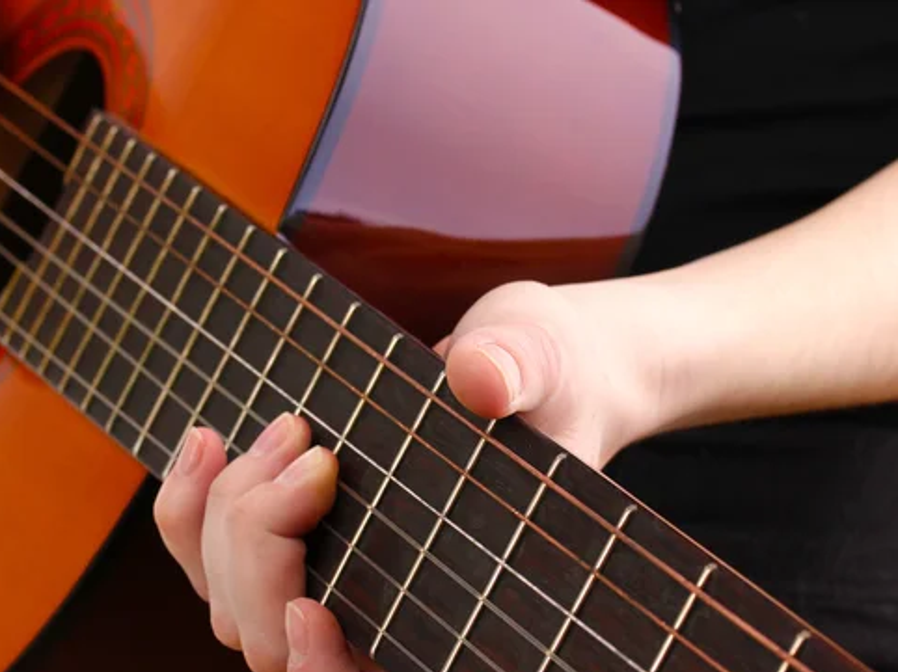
1. I need to know which of the fret seen at (161, 321) and the sound hole is farther from the camera.
the sound hole
2. how long is the fret seen at (161, 321)
6.3 cm
